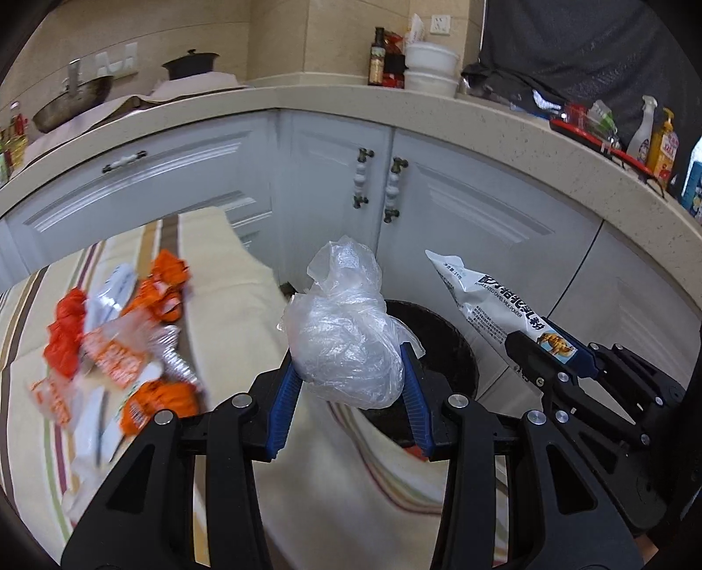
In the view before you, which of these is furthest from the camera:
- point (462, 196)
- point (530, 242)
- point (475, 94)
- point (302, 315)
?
point (475, 94)

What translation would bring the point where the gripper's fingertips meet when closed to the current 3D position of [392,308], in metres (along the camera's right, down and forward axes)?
(0.074, 0.011, 0.365)

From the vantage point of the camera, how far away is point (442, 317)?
476 millimetres

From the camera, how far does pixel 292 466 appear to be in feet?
0.428

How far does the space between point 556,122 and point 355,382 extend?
0.655 metres

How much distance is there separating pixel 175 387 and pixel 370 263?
5.31 inches

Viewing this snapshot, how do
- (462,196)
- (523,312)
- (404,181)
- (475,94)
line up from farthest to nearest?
(475,94) → (404,181) → (462,196) → (523,312)

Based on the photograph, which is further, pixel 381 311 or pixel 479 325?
pixel 479 325

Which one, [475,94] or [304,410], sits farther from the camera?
[475,94]

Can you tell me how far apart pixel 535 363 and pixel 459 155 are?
1.012 ft

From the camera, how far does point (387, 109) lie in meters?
0.349

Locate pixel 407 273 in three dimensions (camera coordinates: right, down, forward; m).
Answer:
(0.105, -0.020, 0.506)

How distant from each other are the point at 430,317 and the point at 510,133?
0.340 m

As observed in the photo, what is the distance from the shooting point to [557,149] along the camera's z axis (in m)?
0.198

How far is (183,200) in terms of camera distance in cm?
57.0

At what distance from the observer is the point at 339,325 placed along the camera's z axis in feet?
0.322

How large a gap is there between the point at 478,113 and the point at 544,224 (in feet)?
0.520

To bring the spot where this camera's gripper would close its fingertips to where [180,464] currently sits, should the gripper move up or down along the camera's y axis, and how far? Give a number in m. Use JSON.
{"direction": "down", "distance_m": 0.017}

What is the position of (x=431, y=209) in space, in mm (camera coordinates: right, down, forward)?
(125, -118, 406)

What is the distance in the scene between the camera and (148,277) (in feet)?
0.614

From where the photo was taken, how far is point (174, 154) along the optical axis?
1.602ft

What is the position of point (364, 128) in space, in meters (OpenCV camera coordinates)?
(0.021, -0.277, 0.428)

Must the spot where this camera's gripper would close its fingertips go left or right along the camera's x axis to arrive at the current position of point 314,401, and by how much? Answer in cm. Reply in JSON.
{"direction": "left", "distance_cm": 2.6}

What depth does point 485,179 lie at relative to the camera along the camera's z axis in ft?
1.027

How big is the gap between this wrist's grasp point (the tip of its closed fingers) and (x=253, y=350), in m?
0.097

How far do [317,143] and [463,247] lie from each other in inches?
15.44

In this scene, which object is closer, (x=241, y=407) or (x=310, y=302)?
(x=241, y=407)
